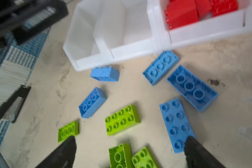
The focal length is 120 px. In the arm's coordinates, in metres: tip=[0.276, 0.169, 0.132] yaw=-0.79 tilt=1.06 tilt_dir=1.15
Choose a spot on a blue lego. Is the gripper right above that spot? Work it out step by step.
Blue lego: at (174, 119)
Spot straight below the gripper: (170, 145)
Gap right in the image ≈ 0.017 m
Gap up in the image ≈ 0.030 m
Image right, in the arm's axes = (cos(yaw), sin(yaw)) = (cos(-0.79), sin(-0.79)) = (0.704, -0.710)
Image up, in the arm's axes = (-sin(yaw), cos(yaw)) = (0.710, 0.704)
Move = gap right × image right + gap up × image up = 0.017 × (0.704, -0.710) + 0.030 × (0.710, 0.704) = (0.033, 0.009) m
Goal = tip + move = (0.276, 0.169) + (0.033, 0.009) = (0.309, 0.178) m
Length of the move = √(0.033² + 0.009²) = 0.034 m
Lined up (within 0.02 m)? 0.034 ≥ 0.02, so no
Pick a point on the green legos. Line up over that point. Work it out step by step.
Green legos: at (120, 164)
Spot straight below the gripper: (170, 145)
Gap right in the image ≈ -0.077 m
Gap up in the image ≈ -0.025 m
Image right, in the arm's axes = (cos(yaw), sin(yaw)) = (cos(-0.79), sin(-0.79)) = (0.704, -0.710)
Image up, in the arm's axes = (-sin(yaw), cos(yaw)) = (0.710, 0.704)
Move = gap right × image right + gap up × image up = -0.077 × (0.704, -0.710) + (-0.025) × (0.710, 0.704) = (-0.072, 0.037) m
Goal = tip + move = (0.276, 0.169) + (-0.072, 0.037) = (0.204, 0.206) m
Length of the move = √((-0.072)² + 0.037²) = 0.081 m
Lined up already (within 0.02 m)? 0.081 ≥ 0.02, so no
